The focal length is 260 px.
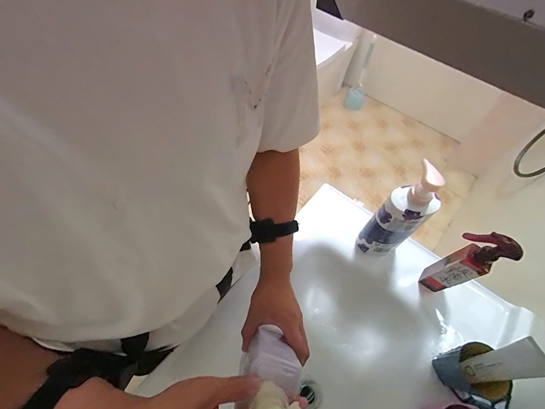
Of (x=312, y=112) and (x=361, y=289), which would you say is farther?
(x=361, y=289)

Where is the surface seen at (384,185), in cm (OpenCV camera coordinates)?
(69.6, -12.0, 162.6)

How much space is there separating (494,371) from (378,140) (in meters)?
1.59

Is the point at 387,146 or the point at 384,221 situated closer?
the point at 384,221

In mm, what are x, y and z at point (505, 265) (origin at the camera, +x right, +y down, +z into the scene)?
(1241, 325, 1390)

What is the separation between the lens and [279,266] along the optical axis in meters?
0.42

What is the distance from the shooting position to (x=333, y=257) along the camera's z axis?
643 millimetres

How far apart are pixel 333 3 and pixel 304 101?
14.3 cm

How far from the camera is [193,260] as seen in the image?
0.28 m

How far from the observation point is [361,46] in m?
1.77

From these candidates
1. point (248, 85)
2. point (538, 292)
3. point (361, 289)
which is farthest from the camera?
point (538, 292)

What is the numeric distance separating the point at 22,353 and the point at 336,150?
5.717 ft

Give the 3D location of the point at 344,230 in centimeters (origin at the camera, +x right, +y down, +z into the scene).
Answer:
(17.9, 6.4, 64.7)

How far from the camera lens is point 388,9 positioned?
30.8 cm

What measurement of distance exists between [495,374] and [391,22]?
1.731 ft

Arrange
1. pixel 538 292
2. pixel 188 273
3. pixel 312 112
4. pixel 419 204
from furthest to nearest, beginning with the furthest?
pixel 538 292
pixel 419 204
pixel 312 112
pixel 188 273

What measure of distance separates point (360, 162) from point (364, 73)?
0.66m

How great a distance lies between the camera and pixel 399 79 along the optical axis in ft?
5.48

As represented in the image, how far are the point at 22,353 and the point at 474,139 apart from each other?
1.90 metres

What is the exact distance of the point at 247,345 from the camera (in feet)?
1.31

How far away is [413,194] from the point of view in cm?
42.7

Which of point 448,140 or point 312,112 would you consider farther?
point 448,140

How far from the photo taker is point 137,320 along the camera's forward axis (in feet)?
0.85
